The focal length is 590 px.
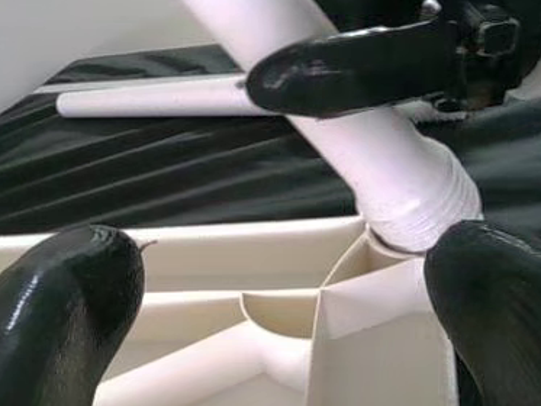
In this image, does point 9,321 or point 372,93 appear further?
point 372,93

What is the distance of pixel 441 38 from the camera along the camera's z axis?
206mm

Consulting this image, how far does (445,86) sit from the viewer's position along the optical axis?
214 millimetres

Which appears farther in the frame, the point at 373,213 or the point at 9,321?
the point at 373,213

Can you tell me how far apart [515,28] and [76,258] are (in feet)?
0.586

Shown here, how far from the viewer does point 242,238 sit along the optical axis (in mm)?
314

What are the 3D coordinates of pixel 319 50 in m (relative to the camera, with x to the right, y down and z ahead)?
(0.017, -0.052, 0.202)

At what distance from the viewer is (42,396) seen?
2.36 inches

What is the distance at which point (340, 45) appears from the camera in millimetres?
201

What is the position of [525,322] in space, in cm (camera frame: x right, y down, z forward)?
(3.2, 1.5, 7.4)

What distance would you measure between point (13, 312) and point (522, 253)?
6.6 cm

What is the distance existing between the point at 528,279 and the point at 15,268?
6.8cm

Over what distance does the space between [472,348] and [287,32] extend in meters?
0.162

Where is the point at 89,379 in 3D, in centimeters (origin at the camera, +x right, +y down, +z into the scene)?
(-2.4, 2.4, 7.6)

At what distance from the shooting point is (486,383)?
8.2 cm

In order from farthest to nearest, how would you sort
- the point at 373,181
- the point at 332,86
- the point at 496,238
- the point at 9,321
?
the point at 373,181, the point at 332,86, the point at 496,238, the point at 9,321

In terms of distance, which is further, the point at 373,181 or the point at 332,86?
the point at 373,181

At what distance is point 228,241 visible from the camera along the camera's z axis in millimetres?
315

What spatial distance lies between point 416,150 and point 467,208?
0.040 m

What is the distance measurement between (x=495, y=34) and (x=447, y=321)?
0.138 meters

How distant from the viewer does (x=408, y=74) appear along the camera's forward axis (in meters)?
0.207

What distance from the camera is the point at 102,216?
1.635ft

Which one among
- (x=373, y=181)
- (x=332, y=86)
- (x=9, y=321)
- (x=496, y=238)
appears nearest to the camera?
(x=9, y=321)
